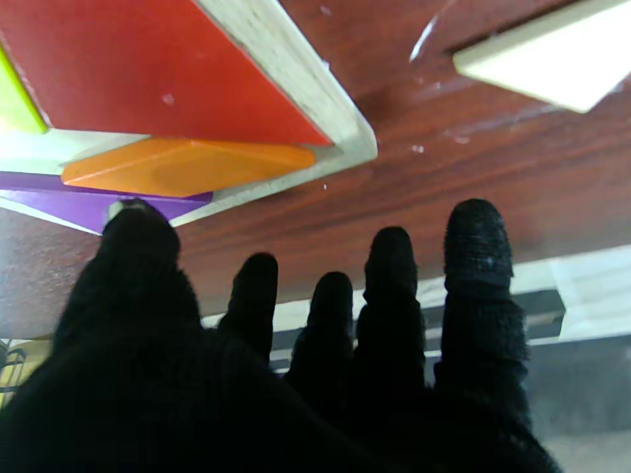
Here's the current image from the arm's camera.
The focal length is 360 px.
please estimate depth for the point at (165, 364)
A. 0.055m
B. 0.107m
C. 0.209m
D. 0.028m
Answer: A
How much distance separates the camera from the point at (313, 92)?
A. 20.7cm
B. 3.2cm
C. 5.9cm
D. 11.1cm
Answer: D
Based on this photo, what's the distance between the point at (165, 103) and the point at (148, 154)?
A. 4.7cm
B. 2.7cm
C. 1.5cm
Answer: B
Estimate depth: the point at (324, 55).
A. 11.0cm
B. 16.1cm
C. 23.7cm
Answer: A
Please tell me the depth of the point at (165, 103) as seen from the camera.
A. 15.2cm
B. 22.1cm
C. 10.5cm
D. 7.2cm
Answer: C
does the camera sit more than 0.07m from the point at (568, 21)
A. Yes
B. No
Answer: A
